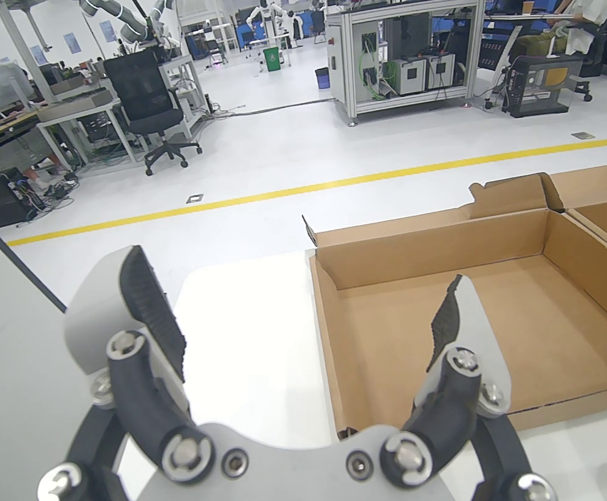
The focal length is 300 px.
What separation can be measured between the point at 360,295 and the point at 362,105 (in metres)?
3.046

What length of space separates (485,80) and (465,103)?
62.6 centimetres

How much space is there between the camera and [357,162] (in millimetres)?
2377

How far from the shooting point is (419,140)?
2.514 m

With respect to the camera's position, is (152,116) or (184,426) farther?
(152,116)

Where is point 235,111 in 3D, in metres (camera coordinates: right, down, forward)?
(-0.941, -1.910, 4.039)

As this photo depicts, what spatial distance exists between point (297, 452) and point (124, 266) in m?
0.079

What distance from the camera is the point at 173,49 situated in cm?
359.4

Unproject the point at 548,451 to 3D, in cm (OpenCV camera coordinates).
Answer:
(20.5, 16.7, 22.6)

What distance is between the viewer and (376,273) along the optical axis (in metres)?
0.400

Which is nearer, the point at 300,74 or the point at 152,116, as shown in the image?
the point at 152,116

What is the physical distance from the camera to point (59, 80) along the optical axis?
11.226 ft

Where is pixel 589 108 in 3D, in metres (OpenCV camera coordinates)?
(2.591, -1.287, 2.529)

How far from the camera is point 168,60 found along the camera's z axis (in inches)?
130.35

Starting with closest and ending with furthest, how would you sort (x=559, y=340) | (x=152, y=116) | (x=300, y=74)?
(x=559, y=340)
(x=152, y=116)
(x=300, y=74)

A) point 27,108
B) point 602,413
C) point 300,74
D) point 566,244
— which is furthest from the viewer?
point 300,74

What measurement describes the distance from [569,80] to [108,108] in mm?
4400

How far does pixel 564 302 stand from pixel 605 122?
3.169 m

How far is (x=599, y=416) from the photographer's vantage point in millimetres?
235

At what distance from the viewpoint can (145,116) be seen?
2.847 meters

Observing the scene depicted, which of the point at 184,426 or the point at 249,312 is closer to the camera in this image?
the point at 184,426

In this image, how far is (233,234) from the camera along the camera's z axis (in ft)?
6.206

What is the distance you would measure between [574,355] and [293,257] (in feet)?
1.222
